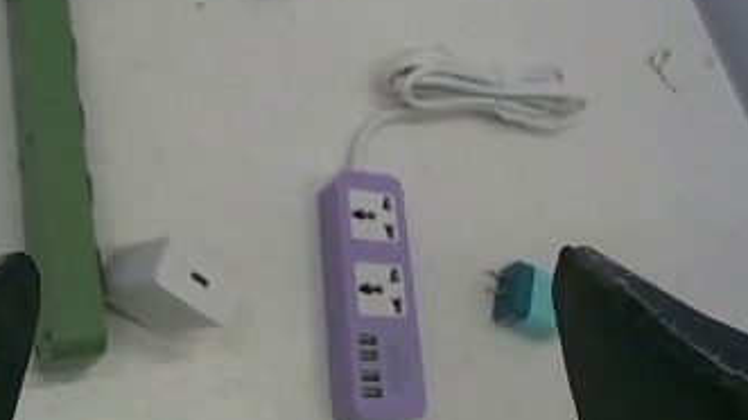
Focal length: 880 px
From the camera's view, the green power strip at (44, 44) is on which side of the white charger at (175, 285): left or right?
left
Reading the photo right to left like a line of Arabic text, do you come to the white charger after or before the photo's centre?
after
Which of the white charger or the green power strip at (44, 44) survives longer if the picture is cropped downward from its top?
the white charger
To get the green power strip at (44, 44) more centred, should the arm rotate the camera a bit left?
yes
